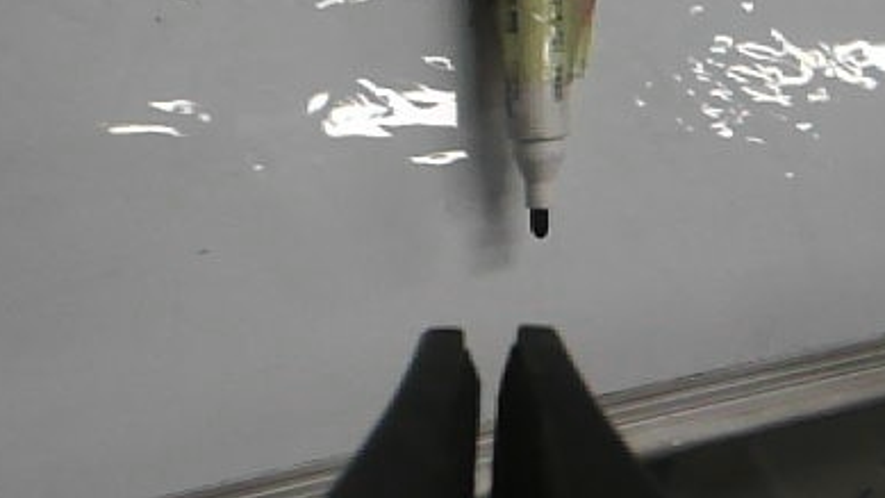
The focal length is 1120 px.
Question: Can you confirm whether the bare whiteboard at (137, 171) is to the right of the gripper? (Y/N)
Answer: N

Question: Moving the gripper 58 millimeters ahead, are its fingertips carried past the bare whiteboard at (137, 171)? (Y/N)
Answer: N

